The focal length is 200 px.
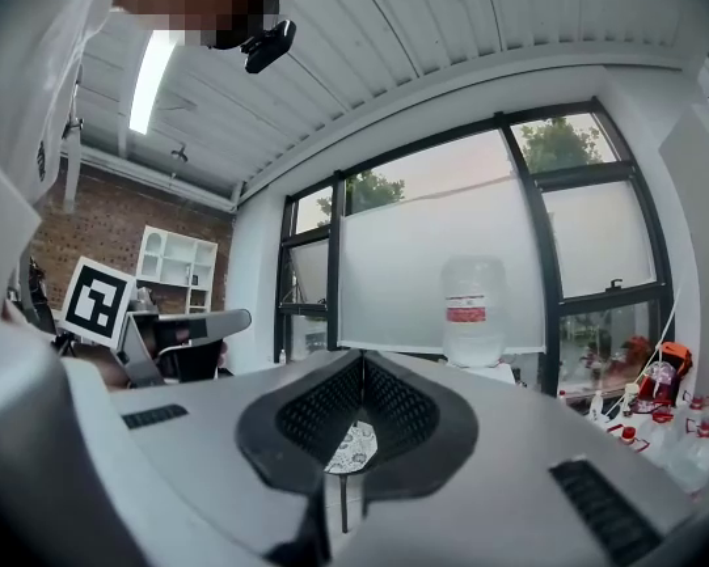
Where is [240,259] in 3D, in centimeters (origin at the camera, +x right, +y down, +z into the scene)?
(-161.4, -30.0, 259.2)

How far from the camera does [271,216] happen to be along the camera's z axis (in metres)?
2.368

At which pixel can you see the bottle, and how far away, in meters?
(472, 307), 0.671 meters

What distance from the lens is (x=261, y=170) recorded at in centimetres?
233.2

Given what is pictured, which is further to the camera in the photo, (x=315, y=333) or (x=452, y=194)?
(x=315, y=333)

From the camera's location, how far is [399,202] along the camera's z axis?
159.5 cm

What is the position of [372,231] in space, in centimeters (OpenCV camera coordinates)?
(16.5, -47.6, 173.8)

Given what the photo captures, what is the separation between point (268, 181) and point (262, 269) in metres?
1.162

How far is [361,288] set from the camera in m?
1.767

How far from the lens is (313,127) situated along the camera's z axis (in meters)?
1.647

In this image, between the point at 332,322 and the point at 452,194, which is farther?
the point at 332,322

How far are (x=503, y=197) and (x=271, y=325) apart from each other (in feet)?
8.725

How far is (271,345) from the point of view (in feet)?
7.664

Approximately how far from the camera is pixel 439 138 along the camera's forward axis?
1341 mm

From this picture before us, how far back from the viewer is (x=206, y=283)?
245.9 cm

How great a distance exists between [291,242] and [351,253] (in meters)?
0.925

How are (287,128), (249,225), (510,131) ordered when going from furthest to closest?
(249,225) > (287,128) > (510,131)

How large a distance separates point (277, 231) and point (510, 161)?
8.475 ft
